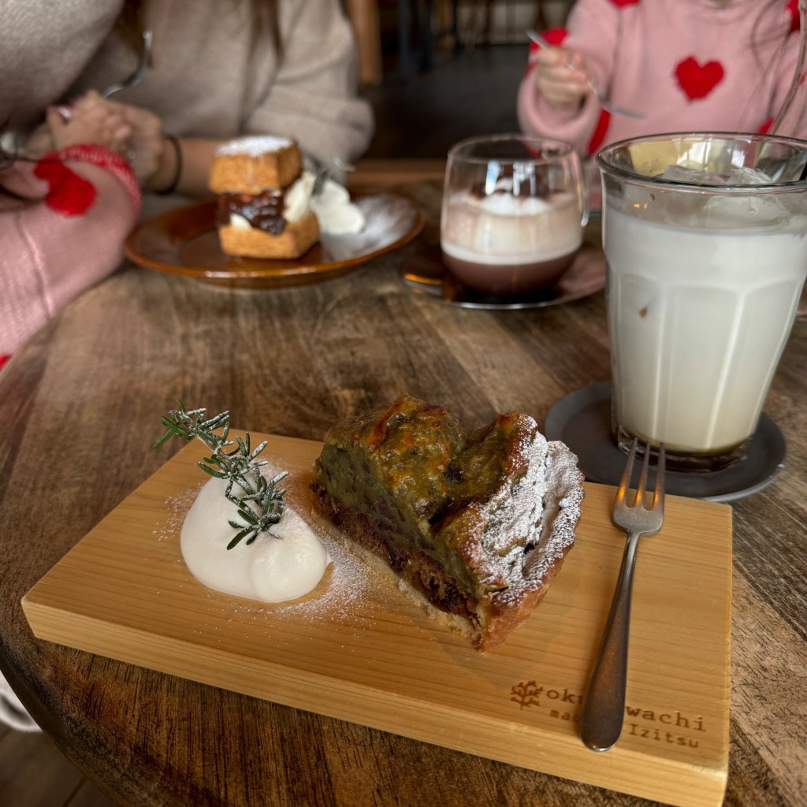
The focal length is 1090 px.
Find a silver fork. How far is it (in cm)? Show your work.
Location: (619, 615)
Opposite edges: (595, 749), (648, 444)
Span in the image = sqrt((648 - 595)^2 + (749 - 444)^2) = 310 px
Physical span: about 10.7 cm
Depth = focal length * physical span / span in the image = 1090 * 10.7 / 310 = 37.6 cm
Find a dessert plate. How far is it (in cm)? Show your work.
Location: (321, 263)
Opposite edges: (127, 256), (422, 227)
Span in the image = sqrt((422 - 127)^2 + (256 - 227)^2) = 296 px
Physical span: about 20.2 cm
Depth = focal length * physical span / span in the image = 1090 * 20.2 / 296 = 74.4 cm
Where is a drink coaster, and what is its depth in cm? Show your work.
Location: (609, 461)
Opposite edges: (546, 425), (776, 475)
Span in the image = sqrt((776 - 546)^2 + (475 - 425)^2) = 235 px
Physical span: about 10.9 cm
Depth = focal length * physical span / span in the image = 1090 * 10.9 / 235 = 50.6 cm
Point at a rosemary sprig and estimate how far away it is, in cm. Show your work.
Location: (231, 469)
Opposite edges: (179, 403), (277, 537)
Span in the image = sqrt((277 - 179)^2 + (537 - 403)^2) = 166 px
Physical span: about 6.5 cm
Depth = focal length * physical span / span in the image = 1090 * 6.5 / 166 = 42.7 cm
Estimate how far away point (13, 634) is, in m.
0.420
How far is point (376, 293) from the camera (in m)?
0.697
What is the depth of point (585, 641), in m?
0.387
